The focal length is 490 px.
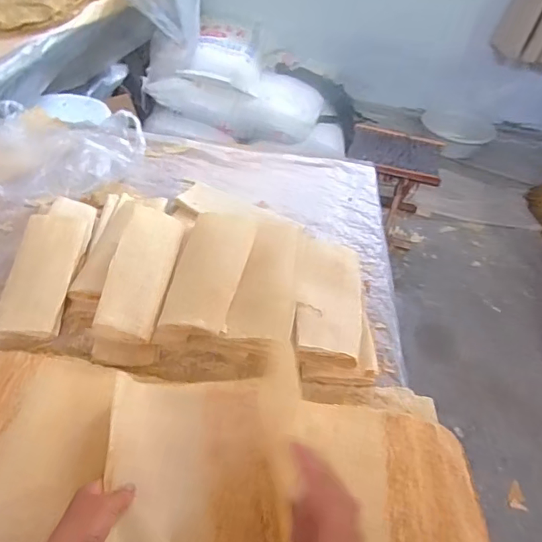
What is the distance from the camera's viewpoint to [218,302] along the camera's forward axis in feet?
2.628

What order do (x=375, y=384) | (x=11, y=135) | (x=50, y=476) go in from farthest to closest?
(x=11, y=135) > (x=375, y=384) > (x=50, y=476)

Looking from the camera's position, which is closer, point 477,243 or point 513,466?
point 513,466

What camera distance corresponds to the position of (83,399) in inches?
26.61

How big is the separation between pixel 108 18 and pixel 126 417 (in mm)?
1620

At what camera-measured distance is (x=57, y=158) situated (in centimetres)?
99.9

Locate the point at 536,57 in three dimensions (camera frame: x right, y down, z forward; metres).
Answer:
(1.129, -0.917, 2.327)

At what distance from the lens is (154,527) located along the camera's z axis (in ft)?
1.752

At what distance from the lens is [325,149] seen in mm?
1996

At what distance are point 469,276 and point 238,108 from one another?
3.610ft

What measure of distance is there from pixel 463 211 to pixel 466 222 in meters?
0.097

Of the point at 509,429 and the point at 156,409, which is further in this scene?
the point at 509,429

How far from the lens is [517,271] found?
1974 mm

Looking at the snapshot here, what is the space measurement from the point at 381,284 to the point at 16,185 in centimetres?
81.9

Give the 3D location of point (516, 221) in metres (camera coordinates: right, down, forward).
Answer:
(0.986, -0.194, 2.150)

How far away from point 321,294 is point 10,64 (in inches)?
40.30

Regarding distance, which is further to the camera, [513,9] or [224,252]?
[513,9]

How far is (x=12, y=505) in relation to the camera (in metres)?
0.556

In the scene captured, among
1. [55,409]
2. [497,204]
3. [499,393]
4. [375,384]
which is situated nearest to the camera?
[55,409]

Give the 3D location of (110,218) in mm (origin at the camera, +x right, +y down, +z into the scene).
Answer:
(-341, -110, 1006)

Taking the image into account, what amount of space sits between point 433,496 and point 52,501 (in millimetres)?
490

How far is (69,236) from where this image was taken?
2.866ft

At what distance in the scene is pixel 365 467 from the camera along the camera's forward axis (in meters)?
0.659
